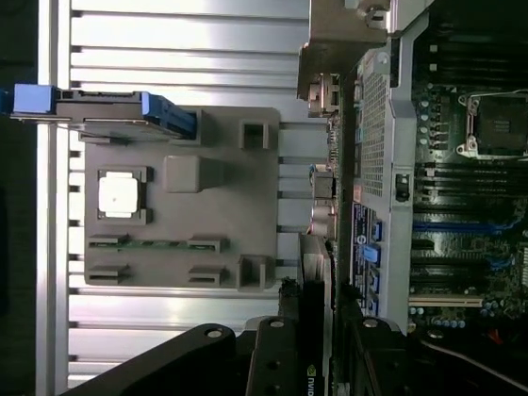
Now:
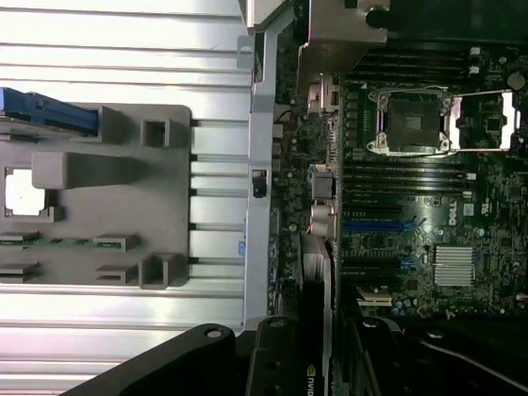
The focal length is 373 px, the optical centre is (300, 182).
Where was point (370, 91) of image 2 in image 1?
[459, 95]
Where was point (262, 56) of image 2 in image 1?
[398, 61]
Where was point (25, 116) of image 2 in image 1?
[157, 120]
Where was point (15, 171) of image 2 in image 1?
[108, 173]
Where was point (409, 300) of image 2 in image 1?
[496, 301]
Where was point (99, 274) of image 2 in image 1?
[191, 277]
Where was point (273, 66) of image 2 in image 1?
[409, 71]
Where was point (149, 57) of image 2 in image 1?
[237, 60]
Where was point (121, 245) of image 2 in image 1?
[215, 248]
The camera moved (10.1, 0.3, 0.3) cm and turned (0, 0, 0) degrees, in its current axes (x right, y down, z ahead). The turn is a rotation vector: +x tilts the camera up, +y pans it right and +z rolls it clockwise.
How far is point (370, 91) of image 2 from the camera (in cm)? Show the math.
Match in image 1: (459, 95)
Lens distortion: small
Corrected for the turn = (459, 95) rotated by (0, 0, 0) degrees = (459, 95)
Disparity in x = 459 - 370 = 89 px
Pixels from centre = 459 - 300 = 159 px
Depth = (focal length × move right - pixels from centre × move ahead) / disparity = (373 × 10.1 - 159 × 0.3) / 89 = (3767.3 - 47.7) / 89 = 3719.6 / 89 = 41.8 cm
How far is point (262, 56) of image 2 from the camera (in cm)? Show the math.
Match in image 1: (398, 61)
Lens distortion: small
Corrected for the turn = (398, 61) rotated by (0, 0, 0) degrees = (398, 61)
Disparity in x = 398 - 262 = 136 px
Pixels from centre = 398 - 300 = 98 px
Depth = (focal length × move right - pixels from centre × move ahead) / disparity = (373 × 10.1 - 98 × 0.3) / 136 = (3767.3 - 29.4) / 136 = 3737.9 / 136 = 27.5 cm
